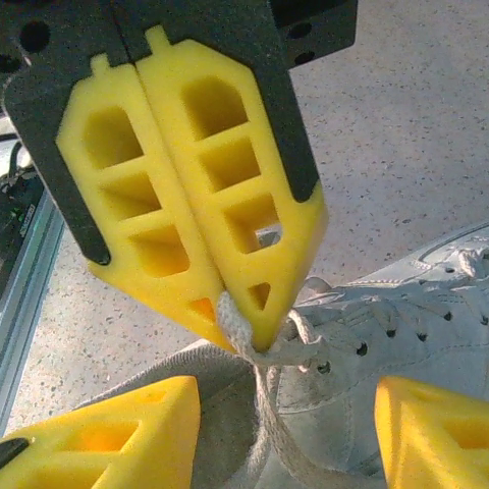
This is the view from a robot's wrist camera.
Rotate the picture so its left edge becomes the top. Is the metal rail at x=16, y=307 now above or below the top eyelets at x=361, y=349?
Above

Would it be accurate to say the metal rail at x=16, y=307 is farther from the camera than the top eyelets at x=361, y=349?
Yes

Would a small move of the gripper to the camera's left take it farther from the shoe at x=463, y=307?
Yes

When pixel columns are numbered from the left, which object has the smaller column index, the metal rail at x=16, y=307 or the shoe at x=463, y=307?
The metal rail

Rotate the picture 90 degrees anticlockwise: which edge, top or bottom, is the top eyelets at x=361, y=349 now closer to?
Top

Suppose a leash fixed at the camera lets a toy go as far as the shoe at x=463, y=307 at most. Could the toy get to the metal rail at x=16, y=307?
No

